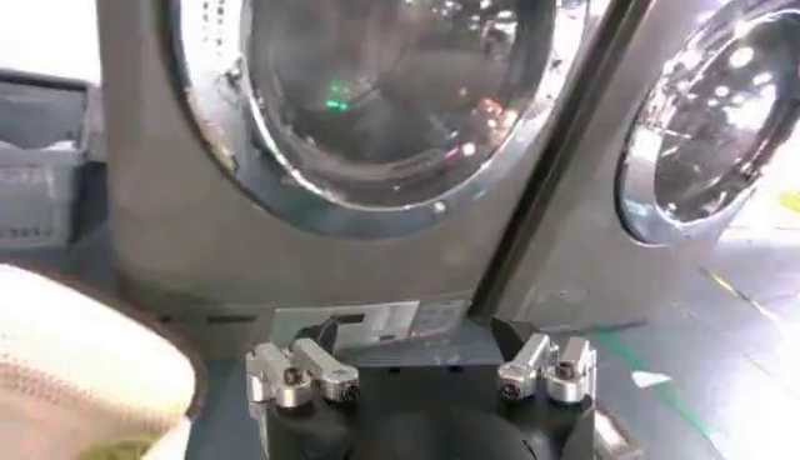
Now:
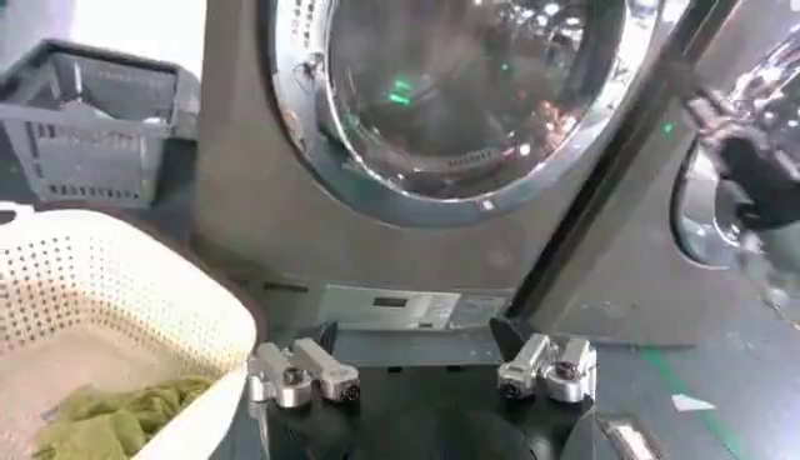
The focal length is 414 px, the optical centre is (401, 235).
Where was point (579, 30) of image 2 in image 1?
[513, 23]
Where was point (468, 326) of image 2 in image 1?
[430, 333]
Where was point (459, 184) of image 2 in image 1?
[407, 189]
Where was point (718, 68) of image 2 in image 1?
[644, 56]
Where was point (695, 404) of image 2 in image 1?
[653, 378]
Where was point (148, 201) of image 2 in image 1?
[64, 238]
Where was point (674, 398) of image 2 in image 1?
[634, 375]
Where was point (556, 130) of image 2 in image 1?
[498, 126]
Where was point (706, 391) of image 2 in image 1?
[662, 364]
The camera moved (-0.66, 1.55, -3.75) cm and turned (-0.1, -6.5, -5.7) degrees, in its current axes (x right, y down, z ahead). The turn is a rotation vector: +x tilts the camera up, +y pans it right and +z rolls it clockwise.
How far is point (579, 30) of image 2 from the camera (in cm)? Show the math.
Match in image 1: (513, 23)
Lens distortion: small
Without the rotation = (513, 23) rotated by (0.1, 6.5, 5.7) degrees = (587, 28)
Parallax in x = 587 − 579 = 8 px, too small to triangulate
Depth by eye ≈ 64.5 cm
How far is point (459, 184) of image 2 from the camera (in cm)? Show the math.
Match in image 1: (407, 189)
Lens distortion: small
Without the rotation = (407, 189) rotated by (0.1, 6.5, 5.7) degrees = (459, 191)
Parallax in y = 191 − 184 = 7 px, too small to triangulate
Depth by eye ≈ 71.2 cm
